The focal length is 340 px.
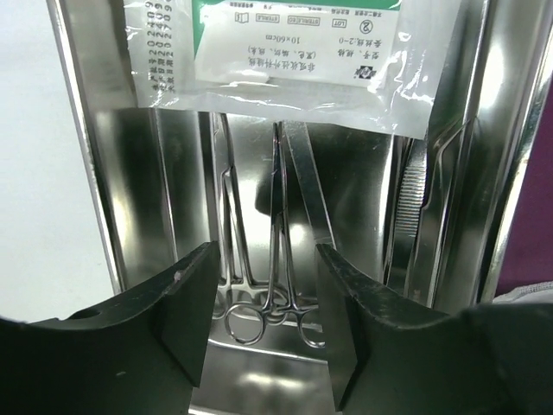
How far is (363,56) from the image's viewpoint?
0.418ft

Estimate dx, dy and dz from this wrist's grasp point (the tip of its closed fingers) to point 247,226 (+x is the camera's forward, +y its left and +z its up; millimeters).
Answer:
(28, 11, 9)

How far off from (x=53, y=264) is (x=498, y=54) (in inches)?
10.36

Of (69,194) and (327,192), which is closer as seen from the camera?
(327,192)

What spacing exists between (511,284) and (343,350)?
11.7 cm

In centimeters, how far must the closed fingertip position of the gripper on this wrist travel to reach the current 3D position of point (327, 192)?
4.0

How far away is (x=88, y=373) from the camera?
0.177ft

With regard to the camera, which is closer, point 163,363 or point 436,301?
point 163,363

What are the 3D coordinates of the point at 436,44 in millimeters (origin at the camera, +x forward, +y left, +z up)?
(122, -57, 61)

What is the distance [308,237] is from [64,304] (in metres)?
0.181

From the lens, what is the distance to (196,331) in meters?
0.109

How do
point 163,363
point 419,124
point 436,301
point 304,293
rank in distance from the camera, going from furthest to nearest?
point 304,293
point 436,301
point 419,124
point 163,363

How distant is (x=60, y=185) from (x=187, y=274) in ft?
0.457

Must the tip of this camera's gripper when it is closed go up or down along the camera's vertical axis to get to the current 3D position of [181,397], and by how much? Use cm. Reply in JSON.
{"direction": "down", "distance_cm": 3.5}

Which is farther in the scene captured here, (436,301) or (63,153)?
(63,153)

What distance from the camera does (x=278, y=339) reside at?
197 millimetres

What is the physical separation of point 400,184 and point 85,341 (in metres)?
0.134

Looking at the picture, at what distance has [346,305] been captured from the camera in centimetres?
8.1

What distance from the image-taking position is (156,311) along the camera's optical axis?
0.077 m

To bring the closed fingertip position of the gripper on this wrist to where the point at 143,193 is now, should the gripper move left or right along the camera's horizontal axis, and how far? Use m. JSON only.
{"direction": "left", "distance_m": 0.061}

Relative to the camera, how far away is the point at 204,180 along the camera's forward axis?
17.3 cm

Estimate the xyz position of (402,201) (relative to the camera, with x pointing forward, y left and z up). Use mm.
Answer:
(152, -56, 5)

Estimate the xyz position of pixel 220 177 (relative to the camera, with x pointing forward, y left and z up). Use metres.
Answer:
(0.170, 0.029, 0.017)

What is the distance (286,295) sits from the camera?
0.186 meters

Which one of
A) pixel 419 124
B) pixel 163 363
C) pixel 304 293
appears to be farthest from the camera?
pixel 304 293

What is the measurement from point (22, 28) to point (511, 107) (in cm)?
21.6

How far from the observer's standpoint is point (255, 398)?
0.187m
